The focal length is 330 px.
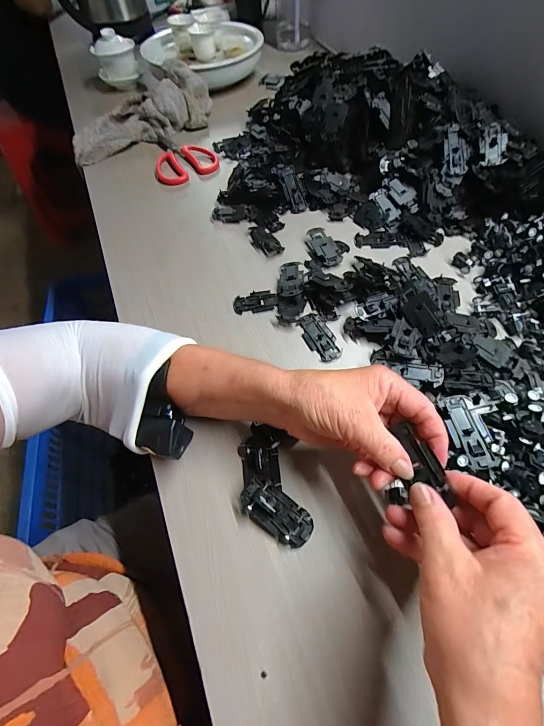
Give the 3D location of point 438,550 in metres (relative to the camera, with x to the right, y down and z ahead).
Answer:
(0.095, 0.106, 0.190)

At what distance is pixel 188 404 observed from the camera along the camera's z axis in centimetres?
29.3

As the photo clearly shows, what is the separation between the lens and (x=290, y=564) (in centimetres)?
26.9

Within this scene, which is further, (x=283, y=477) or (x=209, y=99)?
(x=209, y=99)

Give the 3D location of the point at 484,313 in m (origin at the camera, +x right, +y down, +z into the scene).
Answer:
(0.237, -0.055, 0.373)

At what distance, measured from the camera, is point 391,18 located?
0.95 metres

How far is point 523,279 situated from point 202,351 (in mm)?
361

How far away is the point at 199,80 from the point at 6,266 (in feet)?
4.92

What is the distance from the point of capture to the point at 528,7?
3.129 feet

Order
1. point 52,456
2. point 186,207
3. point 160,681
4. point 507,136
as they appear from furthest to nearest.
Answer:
1. point 52,456
2. point 186,207
3. point 507,136
4. point 160,681

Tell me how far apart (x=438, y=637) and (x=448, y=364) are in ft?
0.74

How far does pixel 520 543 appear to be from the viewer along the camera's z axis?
0.18m

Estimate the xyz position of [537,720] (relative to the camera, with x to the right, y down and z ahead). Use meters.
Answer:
(0.113, 0.152, 0.142)

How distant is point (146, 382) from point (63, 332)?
0.10m

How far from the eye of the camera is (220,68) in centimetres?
63.6

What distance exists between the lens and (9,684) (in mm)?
174

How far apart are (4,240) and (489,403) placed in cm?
201.8

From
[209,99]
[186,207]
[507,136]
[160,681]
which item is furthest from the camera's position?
[209,99]

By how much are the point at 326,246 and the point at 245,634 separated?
409mm

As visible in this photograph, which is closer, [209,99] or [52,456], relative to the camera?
[209,99]

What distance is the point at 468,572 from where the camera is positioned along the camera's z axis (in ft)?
0.58

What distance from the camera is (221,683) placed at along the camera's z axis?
23.4cm
